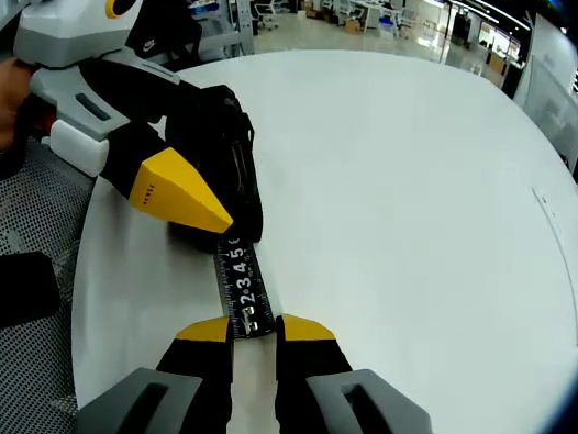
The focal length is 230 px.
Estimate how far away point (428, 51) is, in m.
2.675
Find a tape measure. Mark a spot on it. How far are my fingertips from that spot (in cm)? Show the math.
Where the fingertips would meet: at (263, 306), depth ≈ 12.5 cm
Tape measure: at (244, 296), depth ≈ 12.0 cm
Ahead = object depth − fingertip depth = 12.0 − 12.5 = -0.5 cm
Right of the fingertips ≈ -1.0 cm
Down from the fingertips ≈ -0.9 cm
Total distance = √(ahead² + right² + down²) = √((-0.5)² + (-1.0)² + (-0.9)²) = 1.4 cm
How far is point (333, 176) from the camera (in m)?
0.191
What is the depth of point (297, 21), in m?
3.438
